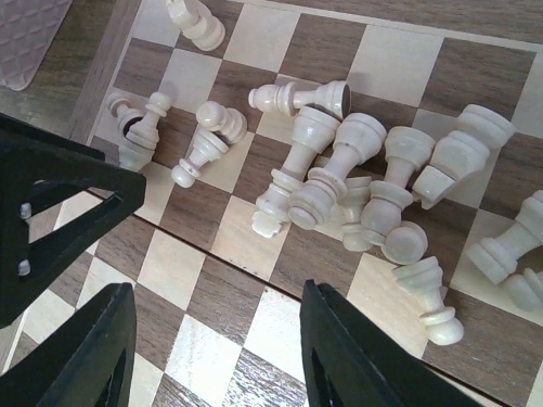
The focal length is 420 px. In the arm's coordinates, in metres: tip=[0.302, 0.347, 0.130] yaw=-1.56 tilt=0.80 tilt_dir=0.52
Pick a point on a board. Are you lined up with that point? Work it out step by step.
Board: pixel (423, 45)
Going straight down, the gripper lands at: (314, 288)
Gap right in the picture ≈ 0.050 m
Gap up in the picture ≈ 0.094 m
Picture right, in the arm's axes = (cos(yaw), sin(yaw)) = (cos(-1.56), sin(-1.56)) = (0.011, -1.000)
Picture up, in the arm's axes = (-sin(yaw), cos(yaw)) = (1.000, 0.011)
Move = gap right × picture right + gap up × picture up = 0.050 × (0.011, -1.000) + 0.094 × (1.000, 0.011) = (0.095, -0.049) m
Goal = tip + move = (0.302, 0.347) + (0.095, -0.049) = (0.397, 0.298) m
Distance to move = √(0.095² + (-0.049)²) = 0.107 m
Lined up (within 0.02 m)? 0.107 ≥ 0.02, so no
